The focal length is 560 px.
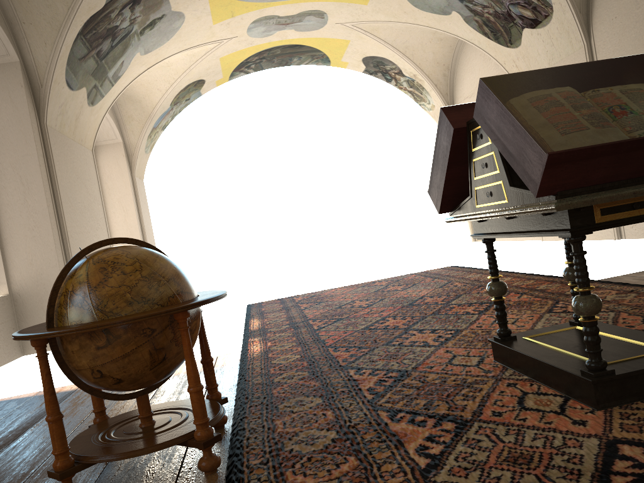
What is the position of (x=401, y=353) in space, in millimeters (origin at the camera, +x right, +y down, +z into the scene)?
(729, 927, 5112)

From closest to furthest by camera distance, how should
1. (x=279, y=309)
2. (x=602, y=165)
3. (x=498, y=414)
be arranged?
1. (x=602, y=165)
2. (x=498, y=414)
3. (x=279, y=309)

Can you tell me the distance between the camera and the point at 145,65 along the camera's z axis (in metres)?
14.3

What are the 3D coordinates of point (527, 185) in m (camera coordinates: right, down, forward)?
(1.08, -0.35, 2.93)

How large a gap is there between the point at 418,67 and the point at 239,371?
15.4 metres

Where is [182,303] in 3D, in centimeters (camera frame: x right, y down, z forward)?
(-81, 29, 323)

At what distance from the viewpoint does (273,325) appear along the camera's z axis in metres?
8.24

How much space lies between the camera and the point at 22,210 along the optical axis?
10.1 metres

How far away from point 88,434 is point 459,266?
9.44 metres

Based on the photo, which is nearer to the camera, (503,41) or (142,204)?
(503,41)

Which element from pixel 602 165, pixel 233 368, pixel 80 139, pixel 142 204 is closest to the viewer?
pixel 602 165

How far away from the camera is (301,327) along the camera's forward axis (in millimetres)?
7574

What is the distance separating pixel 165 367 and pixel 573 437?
2.26 m

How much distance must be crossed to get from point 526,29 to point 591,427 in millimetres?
12487

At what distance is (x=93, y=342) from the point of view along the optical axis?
10.1 ft

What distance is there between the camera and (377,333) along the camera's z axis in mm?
6248

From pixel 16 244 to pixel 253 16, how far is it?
8.99 m

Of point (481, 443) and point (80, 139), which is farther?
point (80, 139)

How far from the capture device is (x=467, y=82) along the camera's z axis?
59.3 ft

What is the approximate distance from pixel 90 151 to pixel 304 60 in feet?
30.7

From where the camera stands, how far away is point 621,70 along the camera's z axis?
324 cm

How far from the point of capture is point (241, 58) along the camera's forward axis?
1838 centimetres

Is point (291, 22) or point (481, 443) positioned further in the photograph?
point (291, 22)
